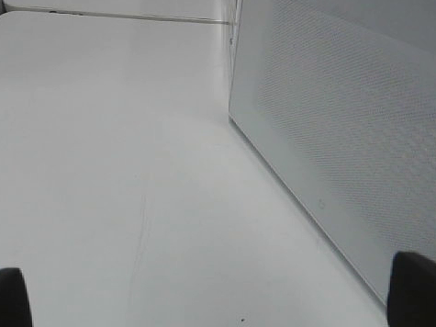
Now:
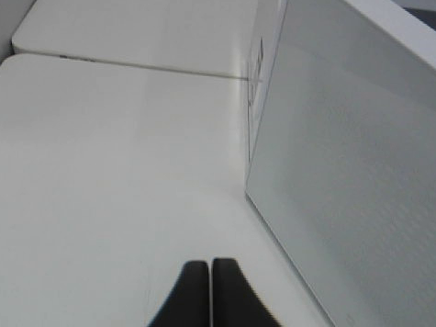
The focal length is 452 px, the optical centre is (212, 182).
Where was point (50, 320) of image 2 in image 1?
[57, 224]
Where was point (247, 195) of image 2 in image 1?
[231, 119]
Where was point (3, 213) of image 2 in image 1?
[8, 144]
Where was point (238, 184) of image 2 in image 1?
[221, 112]
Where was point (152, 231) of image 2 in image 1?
[145, 154]
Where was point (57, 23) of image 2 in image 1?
out of view
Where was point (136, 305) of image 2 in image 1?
[133, 210]
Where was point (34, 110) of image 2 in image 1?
[29, 59]
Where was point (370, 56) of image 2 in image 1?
out of view
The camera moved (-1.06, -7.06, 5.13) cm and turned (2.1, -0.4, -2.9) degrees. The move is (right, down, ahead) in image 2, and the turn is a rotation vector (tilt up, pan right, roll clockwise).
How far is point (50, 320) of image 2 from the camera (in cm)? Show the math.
In image 1: (57, 224)
Lens distortion: small
With the camera's turn undone = (57, 224) rotated by (-2.1, 0.4, 2.9) degrees = (58, 233)
Disparity in y = 233 - 320 = -87 px
Pixels from centre = 233 - 182 = 51 px
Depth = (focal length * move down - pixels from centre * move ahead) / disparity = (452 * (-7.06) - 51 * 5.13) / (-87) = (-3191.12 - 261.63) / (-87) = -3452.75 / (-87) = 39.7 cm
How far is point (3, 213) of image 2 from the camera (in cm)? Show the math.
In image 1: (8, 144)
Lens distortion: small
With the camera's turn undone = (8, 144) rotated by (-2.1, 0.4, 2.9) degrees = (14, 151)
Disparity in y = 151 - 213 = -62 px
Pixels from centre = 151 - 182 = -31 px
Depth = (focal length * move down - pixels from centre * move ahead) / disparity = (452 * (-7.06) - (-31) * 5.13) / (-62) = (-3191.12 - (-159.03)) / (-62) = -3032.09 / (-62) = 48.9 cm
